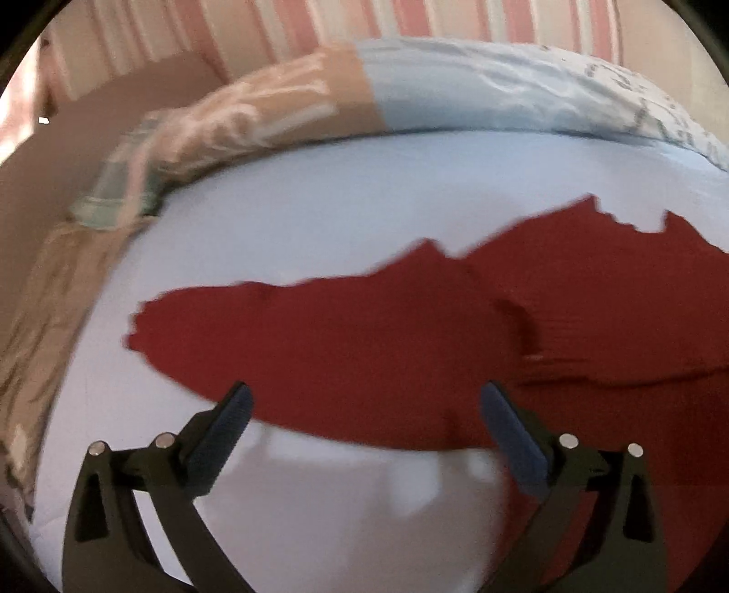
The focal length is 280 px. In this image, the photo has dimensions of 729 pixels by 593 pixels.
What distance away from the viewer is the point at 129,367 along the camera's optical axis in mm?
219

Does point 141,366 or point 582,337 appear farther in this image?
point 141,366

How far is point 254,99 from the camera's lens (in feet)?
1.320

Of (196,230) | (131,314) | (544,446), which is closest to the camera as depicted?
(544,446)

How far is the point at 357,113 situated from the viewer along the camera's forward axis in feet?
1.288

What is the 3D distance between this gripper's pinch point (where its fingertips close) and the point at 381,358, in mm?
36

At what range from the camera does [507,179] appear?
0.896 ft

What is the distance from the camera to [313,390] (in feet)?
0.529

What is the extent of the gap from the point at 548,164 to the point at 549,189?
74mm

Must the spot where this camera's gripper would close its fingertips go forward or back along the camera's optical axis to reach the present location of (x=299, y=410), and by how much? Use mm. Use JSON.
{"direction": "forward", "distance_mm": 24}

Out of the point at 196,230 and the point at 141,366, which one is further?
the point at 196,230

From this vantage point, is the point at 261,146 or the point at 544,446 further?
the point at 261,146

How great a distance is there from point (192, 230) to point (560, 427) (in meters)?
0.495

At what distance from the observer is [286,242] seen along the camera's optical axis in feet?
0.917

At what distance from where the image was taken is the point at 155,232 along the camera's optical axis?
1.423 feet

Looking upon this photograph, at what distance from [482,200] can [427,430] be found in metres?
0.226

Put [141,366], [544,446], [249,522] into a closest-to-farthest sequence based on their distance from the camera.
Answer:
[544,446]
[249,522]
[141,366]

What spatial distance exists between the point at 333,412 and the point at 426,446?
5.6 cm

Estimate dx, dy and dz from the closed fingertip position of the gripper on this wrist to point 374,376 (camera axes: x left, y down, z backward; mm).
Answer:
(-6, 10, -28)

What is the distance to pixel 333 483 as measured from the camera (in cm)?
12.9

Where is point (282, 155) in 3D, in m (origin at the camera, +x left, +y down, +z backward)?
(0.161, -0.280, -0.479)

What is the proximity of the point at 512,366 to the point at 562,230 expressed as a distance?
0.480 feet

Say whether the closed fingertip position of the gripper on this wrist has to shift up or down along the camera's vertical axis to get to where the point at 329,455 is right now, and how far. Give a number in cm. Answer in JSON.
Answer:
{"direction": "down", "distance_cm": 5.4}

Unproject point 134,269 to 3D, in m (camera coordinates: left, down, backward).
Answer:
(0.396, -0.051, -0.360)

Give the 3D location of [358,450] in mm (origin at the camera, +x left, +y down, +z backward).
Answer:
(3, 84, -140)

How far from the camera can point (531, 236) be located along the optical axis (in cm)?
20.3

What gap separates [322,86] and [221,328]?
0.426m
